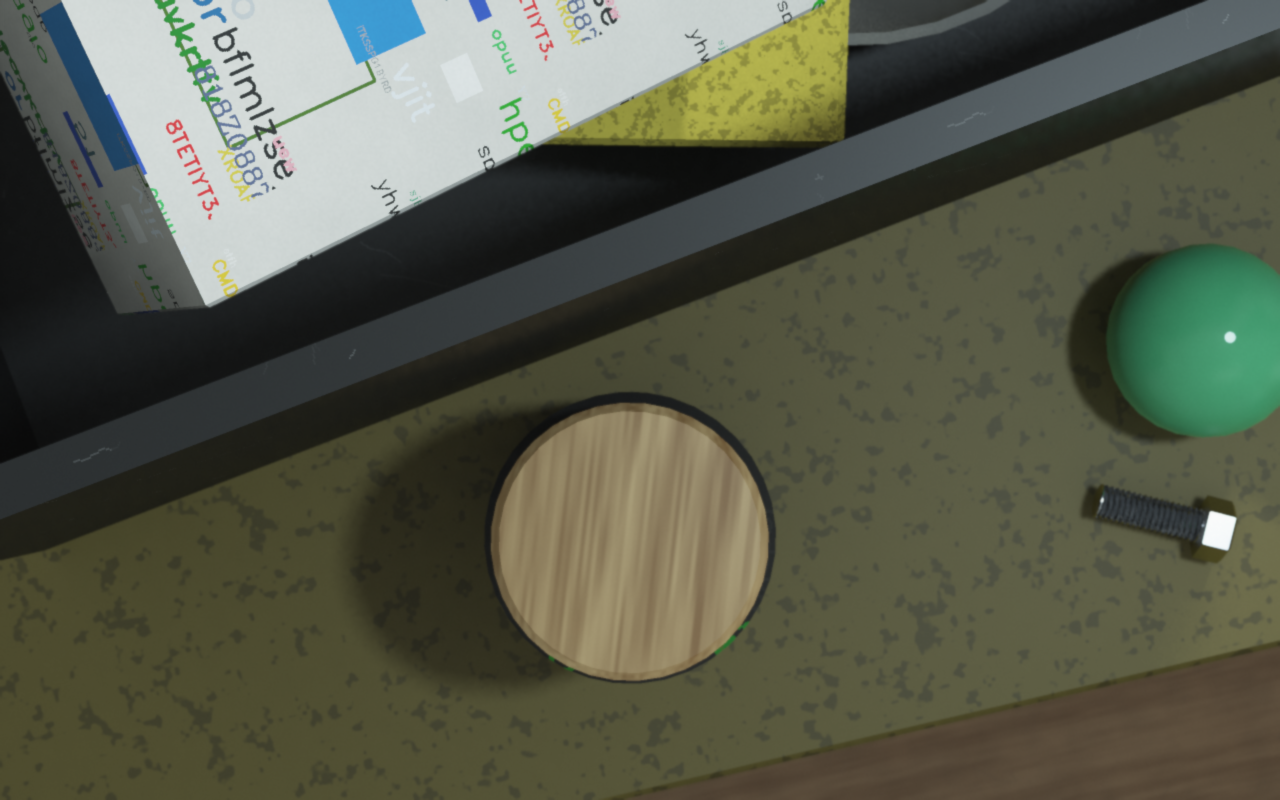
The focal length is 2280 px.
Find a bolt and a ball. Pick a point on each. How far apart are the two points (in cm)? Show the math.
Bolt: pixel (1173, 519), depth ~ 63.5 cm
Ball: pixel (1199, 340), depth ~ 59.6 cm
Difference across the image ~ 4.9 cm
Depth difference = 63.5 - 59.6 = 3.9 cm
Total distance = sqrt(difference across the image**2 + depth difference**2) = sqrt(4.9**2 + 3.9**2) = 6.3 cm
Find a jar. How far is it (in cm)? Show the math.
Position in the image: (630, 537)
Edge pixels: (484, 538), (775, 538)
Apparent size = 775 - 484 = 291 px
Actual size ~ 6.9 cm
Distance = focal length * actual size / apparent size = 2280 * 6.9 / 291 = 54.1 cm
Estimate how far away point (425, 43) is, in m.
0.460
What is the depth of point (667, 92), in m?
0.564
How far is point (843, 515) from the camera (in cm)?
64.7
